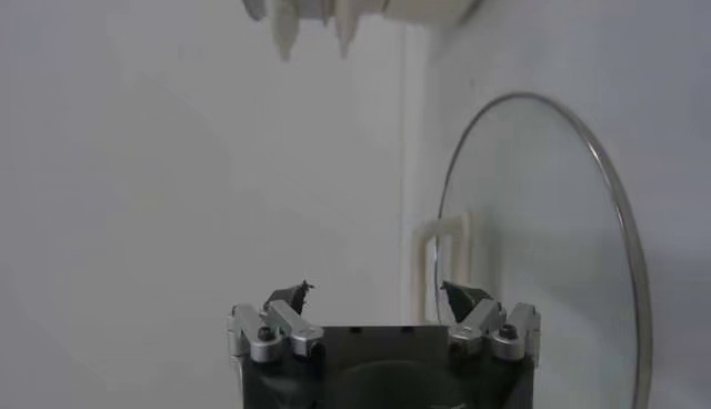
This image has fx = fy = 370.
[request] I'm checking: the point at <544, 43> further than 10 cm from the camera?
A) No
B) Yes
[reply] B)
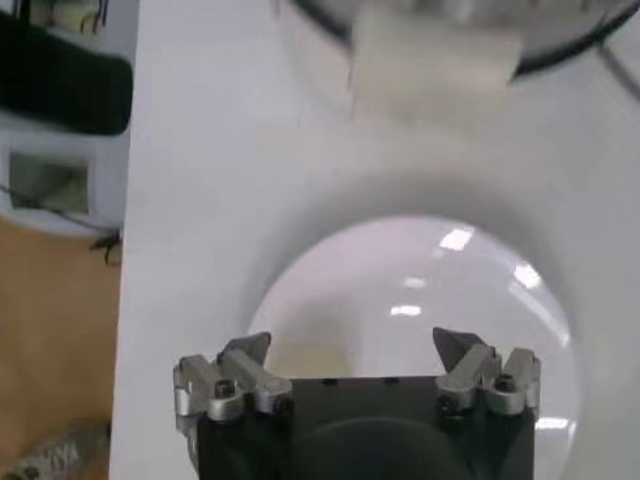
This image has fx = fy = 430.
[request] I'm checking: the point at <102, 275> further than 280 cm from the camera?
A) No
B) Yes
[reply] A)
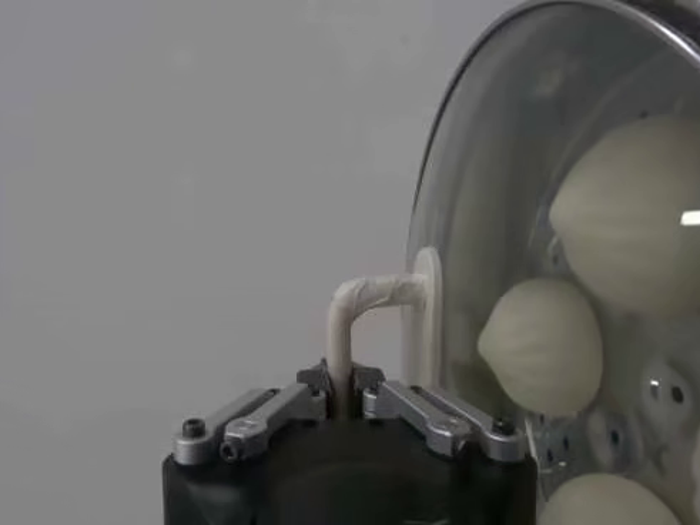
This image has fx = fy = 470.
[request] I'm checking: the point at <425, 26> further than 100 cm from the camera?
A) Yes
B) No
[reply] B)
